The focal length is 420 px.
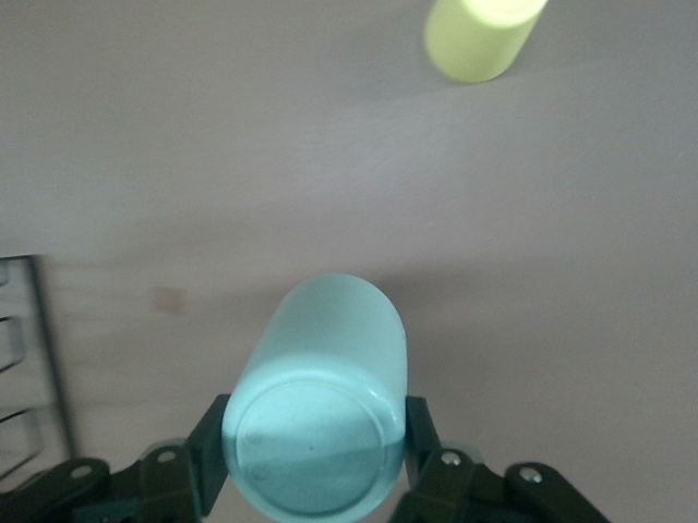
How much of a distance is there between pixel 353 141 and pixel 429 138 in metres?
0.061

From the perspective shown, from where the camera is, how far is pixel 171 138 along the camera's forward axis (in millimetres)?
353

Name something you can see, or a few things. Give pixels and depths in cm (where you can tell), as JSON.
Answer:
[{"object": "green cup", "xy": [323, 424], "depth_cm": 11.9}, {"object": "wire holder", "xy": [39, 361]}, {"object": "yellow cup", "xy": [479, 33], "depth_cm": 26.3}]

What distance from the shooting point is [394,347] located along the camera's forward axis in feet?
0.516

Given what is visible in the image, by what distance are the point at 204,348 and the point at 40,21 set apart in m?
0.306

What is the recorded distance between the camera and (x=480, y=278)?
350mm

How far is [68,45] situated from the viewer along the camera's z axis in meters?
0.349

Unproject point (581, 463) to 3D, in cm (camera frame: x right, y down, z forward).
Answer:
(20.1, 17.5, 36.4)

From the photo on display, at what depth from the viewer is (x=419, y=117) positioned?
33.7 cm

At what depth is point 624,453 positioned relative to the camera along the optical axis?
36.1 centimetres

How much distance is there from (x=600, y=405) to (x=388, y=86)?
1.053 feet

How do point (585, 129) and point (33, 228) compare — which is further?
point (33, 228)

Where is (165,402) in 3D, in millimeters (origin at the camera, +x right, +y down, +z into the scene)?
(-170, 127, 383)

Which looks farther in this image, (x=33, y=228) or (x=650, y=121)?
(x=33, y=228)

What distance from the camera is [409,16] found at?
32.9 cm

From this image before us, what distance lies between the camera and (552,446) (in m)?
0.364

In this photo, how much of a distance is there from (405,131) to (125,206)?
0.246 meters

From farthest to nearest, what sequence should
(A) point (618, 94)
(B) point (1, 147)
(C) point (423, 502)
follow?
(B) point (1, 147) > (A) point (618, 94) > (C) point (423, 502)
